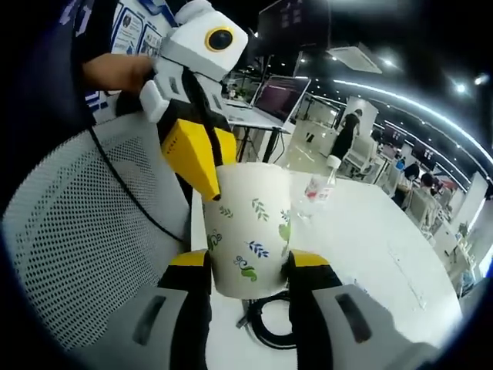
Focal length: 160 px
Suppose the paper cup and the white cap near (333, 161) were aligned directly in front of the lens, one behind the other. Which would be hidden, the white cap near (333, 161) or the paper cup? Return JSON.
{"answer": "the white cap"}
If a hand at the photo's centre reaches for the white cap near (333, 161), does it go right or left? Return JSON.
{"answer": "right"}
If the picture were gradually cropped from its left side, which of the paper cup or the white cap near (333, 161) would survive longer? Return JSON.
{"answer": "the white cap"}
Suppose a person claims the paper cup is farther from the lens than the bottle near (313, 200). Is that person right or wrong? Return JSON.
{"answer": "wrong"}
